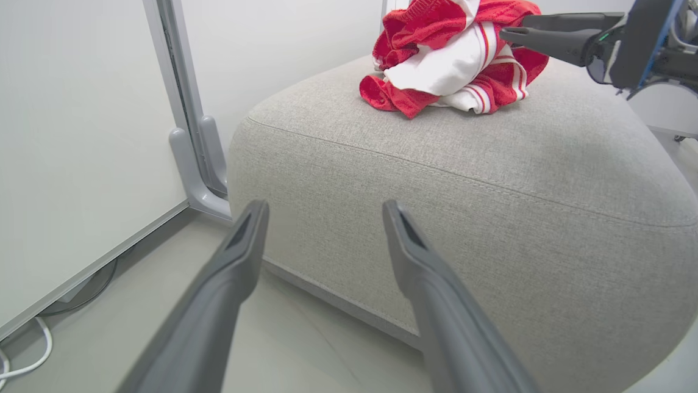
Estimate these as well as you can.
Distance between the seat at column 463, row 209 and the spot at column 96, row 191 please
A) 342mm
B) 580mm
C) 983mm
B) 580mm
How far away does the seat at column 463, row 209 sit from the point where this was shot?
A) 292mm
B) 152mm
A) 292mm
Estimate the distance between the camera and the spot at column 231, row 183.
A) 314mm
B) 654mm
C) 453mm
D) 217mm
C) 453mm
